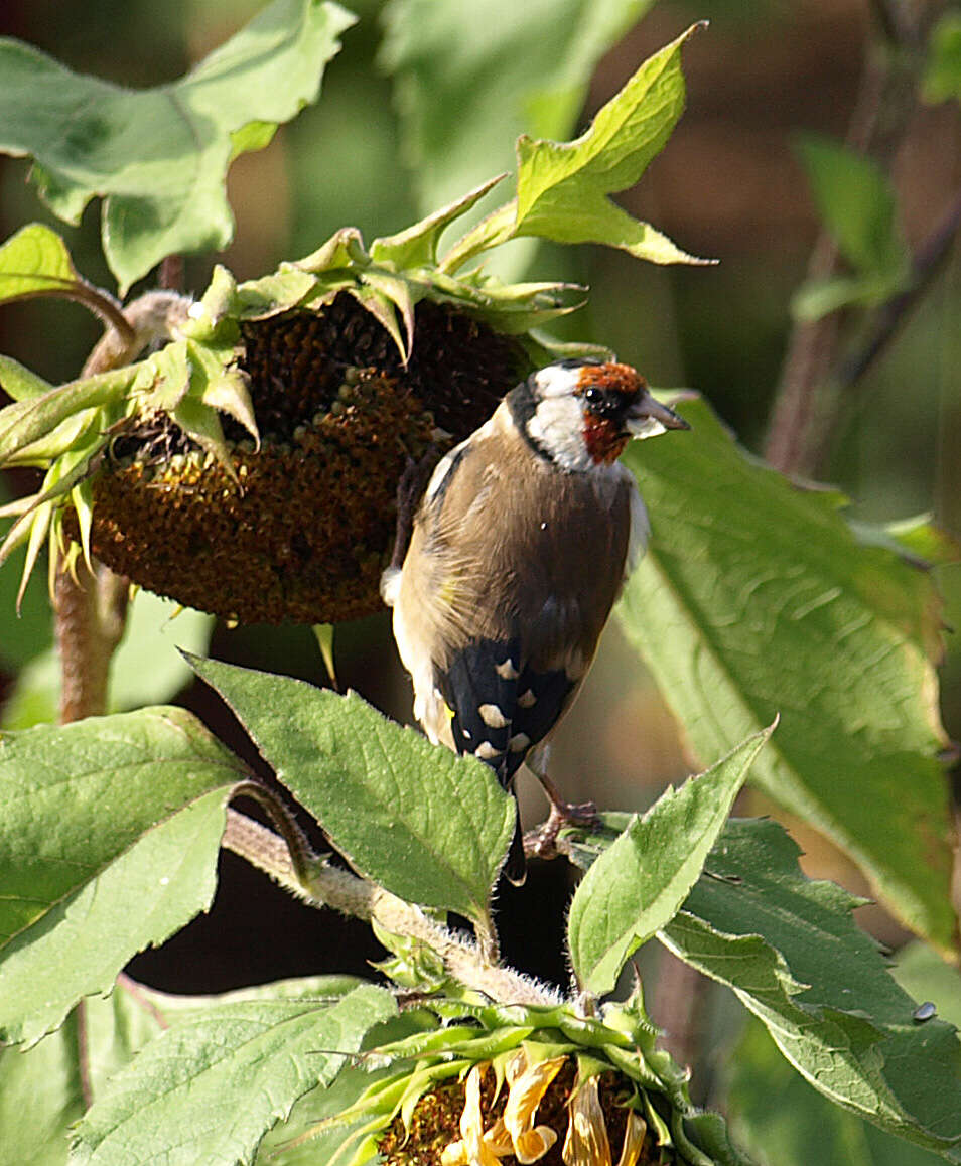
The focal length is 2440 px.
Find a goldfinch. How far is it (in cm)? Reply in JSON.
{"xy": [522, 563], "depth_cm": 58.8}
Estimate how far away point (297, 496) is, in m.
0.516
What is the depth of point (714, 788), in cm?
41.6
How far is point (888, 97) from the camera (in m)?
0.776
